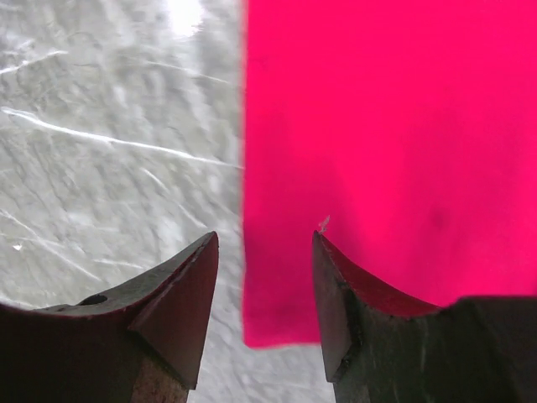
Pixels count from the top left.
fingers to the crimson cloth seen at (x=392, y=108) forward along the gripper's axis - 4 centimetres
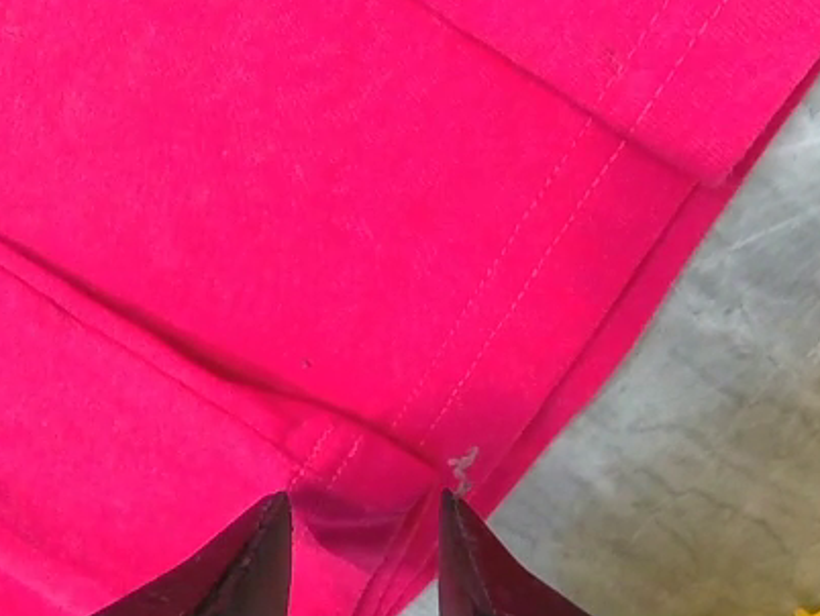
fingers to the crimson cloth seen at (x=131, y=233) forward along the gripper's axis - 4 centimetres
